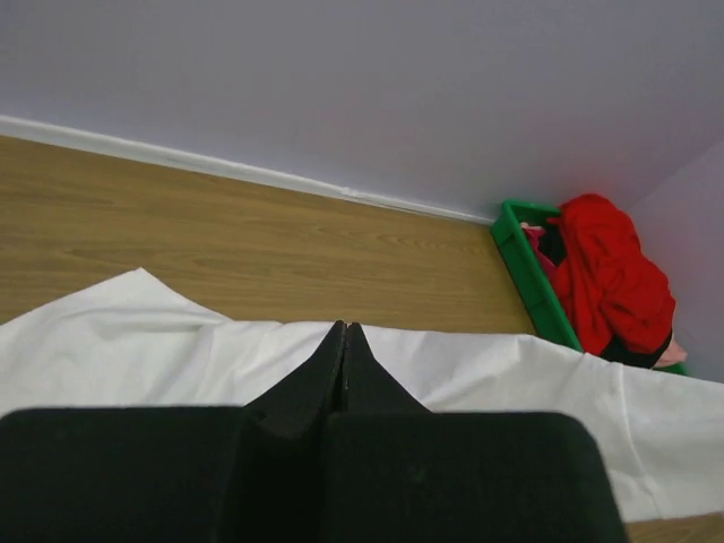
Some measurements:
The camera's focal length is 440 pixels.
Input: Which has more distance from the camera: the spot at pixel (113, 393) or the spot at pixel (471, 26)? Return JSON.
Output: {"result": "spot at pixel (471, 26)"}
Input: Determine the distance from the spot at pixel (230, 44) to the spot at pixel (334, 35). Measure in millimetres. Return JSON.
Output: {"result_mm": 113}
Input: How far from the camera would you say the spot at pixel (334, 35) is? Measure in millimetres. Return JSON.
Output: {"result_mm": 483}
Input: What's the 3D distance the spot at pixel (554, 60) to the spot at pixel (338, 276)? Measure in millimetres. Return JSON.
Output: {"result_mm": 388}
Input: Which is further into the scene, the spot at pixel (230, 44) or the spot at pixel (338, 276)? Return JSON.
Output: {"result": "spot at pixel (338, 276)"}
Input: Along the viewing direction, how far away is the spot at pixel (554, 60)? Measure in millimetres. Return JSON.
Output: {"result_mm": 556}
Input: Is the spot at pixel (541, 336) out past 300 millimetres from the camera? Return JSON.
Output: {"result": true}
